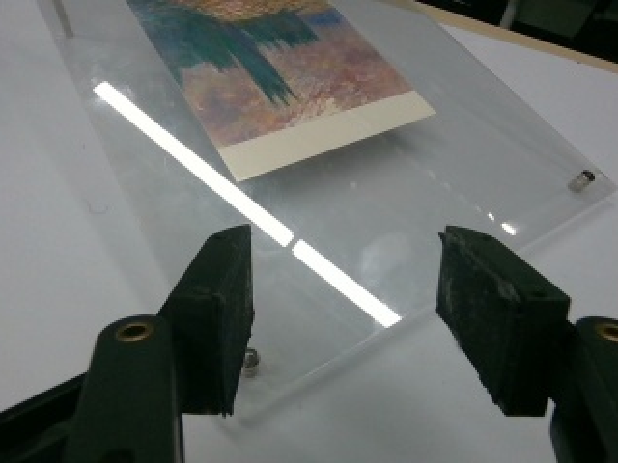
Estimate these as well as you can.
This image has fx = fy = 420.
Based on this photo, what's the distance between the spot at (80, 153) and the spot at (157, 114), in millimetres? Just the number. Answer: 55
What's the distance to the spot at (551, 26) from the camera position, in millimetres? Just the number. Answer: 1410
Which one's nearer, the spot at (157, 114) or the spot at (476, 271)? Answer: spot at (476, 271)
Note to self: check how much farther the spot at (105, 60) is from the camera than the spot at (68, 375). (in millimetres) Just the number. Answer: 153
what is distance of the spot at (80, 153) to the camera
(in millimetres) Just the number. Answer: 240
